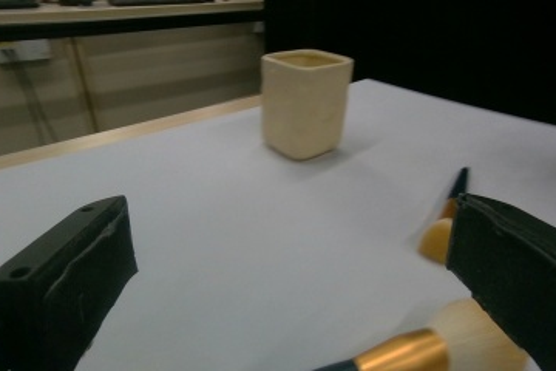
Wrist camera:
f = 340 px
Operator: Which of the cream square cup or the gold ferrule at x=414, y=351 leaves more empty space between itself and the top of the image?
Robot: The gold ferrule.
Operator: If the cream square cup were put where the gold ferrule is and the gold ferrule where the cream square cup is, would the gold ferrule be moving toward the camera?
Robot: No.
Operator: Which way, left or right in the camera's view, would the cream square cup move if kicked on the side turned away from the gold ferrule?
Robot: Right.
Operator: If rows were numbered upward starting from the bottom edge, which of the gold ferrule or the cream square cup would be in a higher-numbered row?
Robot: The cream square cup.
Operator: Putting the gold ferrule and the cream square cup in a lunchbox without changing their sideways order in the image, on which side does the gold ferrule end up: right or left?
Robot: Right.
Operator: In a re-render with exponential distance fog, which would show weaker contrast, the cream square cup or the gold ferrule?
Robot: The cream square cup.
